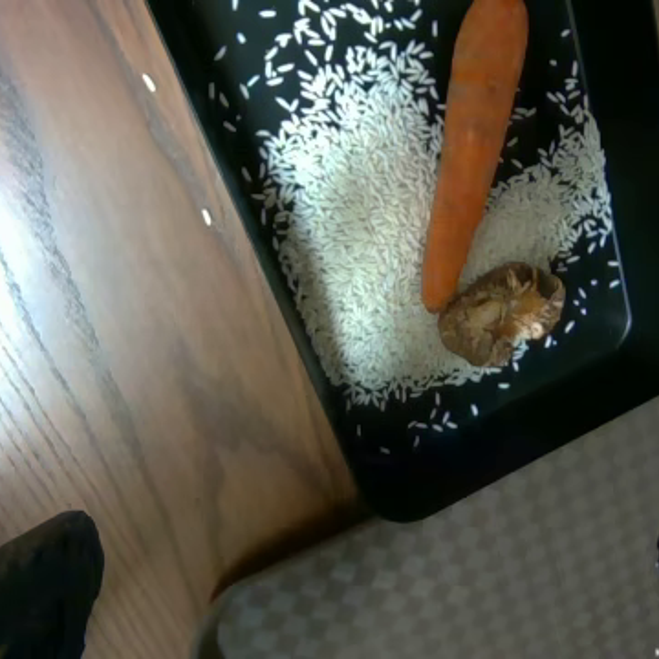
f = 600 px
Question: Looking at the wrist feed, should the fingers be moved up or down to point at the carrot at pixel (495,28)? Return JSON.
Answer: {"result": "up"}

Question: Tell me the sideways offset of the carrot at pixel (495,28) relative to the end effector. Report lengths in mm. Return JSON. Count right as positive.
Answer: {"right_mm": 44}

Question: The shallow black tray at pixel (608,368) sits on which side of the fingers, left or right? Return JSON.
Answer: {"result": "right"}

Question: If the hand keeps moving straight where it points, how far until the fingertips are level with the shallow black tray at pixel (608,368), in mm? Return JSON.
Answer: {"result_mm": 215}

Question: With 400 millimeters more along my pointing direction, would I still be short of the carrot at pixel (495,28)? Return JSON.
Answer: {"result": false}

